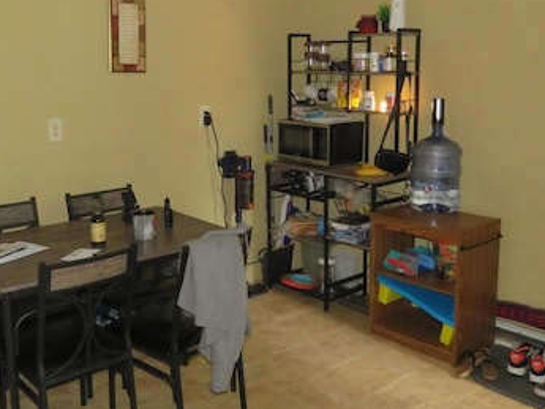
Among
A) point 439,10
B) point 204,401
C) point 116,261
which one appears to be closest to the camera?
point 116,261

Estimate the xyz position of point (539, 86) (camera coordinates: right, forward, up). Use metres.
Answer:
(1.40, 3.33, 0.62)

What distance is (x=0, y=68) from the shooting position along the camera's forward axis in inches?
127

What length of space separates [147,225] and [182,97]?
53.1 inches

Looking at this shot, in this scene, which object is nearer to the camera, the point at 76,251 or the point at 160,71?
the point at 76,251

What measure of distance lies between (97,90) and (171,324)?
156 centimetres

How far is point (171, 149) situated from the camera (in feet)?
13.0

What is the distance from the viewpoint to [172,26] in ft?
12.7

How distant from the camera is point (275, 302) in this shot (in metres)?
4.23

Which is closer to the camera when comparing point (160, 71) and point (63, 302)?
point (63, 302)

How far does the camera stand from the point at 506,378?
3263 millimetres

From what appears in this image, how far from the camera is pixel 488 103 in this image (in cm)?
355

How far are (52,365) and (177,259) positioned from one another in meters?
0.69

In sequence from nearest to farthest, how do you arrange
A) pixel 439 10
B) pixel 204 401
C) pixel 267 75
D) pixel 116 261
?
1. pixel 116 261
2. pixel 204 401
3. pixel 439 10
4. pixel 267 75

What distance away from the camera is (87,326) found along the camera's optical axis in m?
2.42

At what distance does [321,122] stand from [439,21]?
0.91 m

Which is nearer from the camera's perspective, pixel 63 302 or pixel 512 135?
pixel 63 302

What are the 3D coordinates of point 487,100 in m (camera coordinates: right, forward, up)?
(1.20, 3.56, 0.59)

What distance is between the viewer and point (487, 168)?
362 cm

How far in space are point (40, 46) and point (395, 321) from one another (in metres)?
2.51

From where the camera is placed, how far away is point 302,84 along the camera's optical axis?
452 centimetres

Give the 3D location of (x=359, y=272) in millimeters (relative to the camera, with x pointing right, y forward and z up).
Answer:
(587, 4339, -457)

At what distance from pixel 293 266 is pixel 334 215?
0.50m
